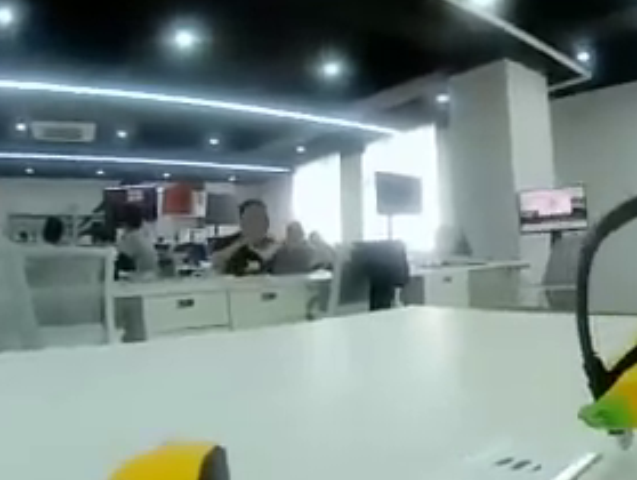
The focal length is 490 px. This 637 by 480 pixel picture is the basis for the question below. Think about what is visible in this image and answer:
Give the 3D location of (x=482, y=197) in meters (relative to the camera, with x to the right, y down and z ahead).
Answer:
(1.484, -0.385, 4.177)

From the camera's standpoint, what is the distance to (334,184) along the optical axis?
653.7 centimetres

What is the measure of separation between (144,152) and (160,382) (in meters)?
6.20

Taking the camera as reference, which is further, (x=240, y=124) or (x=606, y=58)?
(x=240, y=124)

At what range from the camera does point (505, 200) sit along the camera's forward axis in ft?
12.98

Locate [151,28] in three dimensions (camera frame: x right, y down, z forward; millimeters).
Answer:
(-1610, -1800, 3863)

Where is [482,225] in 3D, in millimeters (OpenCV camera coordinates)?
(1485, -133, 4186)

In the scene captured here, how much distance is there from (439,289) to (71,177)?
5.44 metres

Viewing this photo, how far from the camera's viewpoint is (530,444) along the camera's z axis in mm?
242

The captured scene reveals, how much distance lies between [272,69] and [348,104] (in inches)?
49.52

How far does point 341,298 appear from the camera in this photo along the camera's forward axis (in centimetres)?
232.4

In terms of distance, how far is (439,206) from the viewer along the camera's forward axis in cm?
603.3

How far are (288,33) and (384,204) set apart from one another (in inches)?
71.18

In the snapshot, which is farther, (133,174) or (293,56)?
(133,174)

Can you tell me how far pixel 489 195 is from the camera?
4.10 metres

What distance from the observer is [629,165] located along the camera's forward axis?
13.538 ft

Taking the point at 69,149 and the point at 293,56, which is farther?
the point at 69,149

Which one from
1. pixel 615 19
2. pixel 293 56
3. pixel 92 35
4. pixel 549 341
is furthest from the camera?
pixel 293 56

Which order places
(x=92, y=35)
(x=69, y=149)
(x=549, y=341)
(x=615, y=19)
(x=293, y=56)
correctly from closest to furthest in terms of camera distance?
(x=549, y=341) < (x=615, y=19) < (x=92, y=35) < (x=293, y=56) < (x=69, y=149)

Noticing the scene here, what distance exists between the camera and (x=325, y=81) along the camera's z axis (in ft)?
16.93

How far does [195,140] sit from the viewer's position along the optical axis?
21.137 feet

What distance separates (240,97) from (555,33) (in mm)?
3521

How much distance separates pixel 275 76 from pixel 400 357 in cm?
491.4
